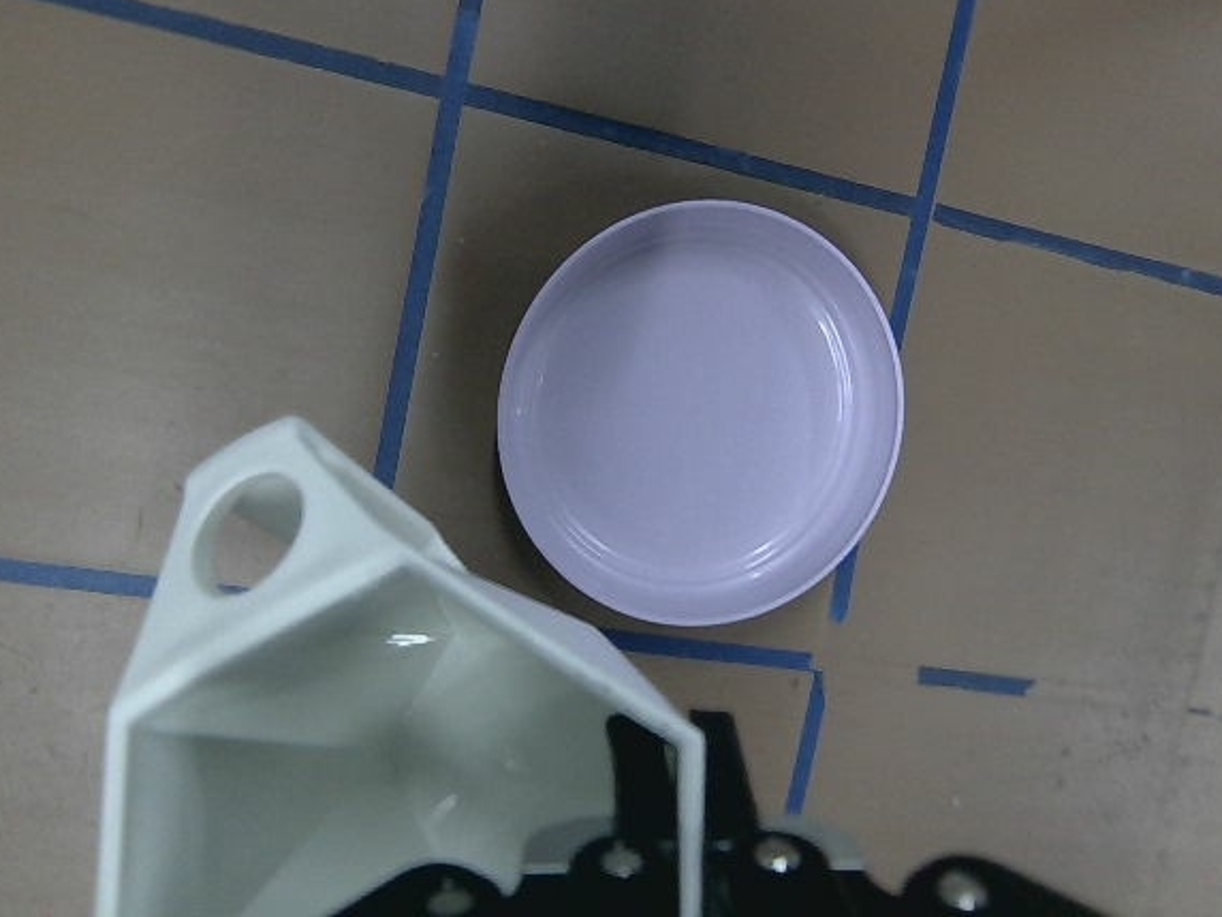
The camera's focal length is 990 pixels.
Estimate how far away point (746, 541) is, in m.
0.49
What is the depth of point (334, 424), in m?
0.44
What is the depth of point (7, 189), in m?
0.40
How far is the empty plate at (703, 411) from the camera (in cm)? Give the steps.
Physical size ~ 20.0 cm
Opposite edges: (701, 201), (701, 625)
Size in pixels = 625 - 201 = 424 px
Depth = focal length * physical size / size in pixels = 990 * 20.0 / 424 = 46.7 cm
